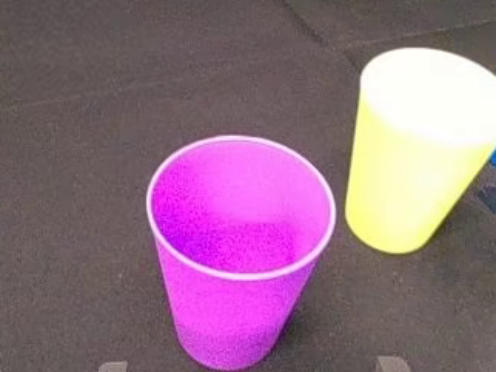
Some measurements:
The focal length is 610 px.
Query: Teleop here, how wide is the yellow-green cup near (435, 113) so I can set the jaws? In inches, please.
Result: 2.2 inches, roughly.
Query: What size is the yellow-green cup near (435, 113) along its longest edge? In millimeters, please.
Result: I'd put the yellow-green cup near (435, 113) at 92 millimeters.
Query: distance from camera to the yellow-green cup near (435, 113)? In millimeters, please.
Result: It's about 258 millimeters away.
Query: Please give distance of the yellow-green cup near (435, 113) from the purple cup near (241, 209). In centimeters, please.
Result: It comes to 9.3 centimeters.
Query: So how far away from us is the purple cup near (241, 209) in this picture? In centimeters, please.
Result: Maybe 24.7 centimeters.
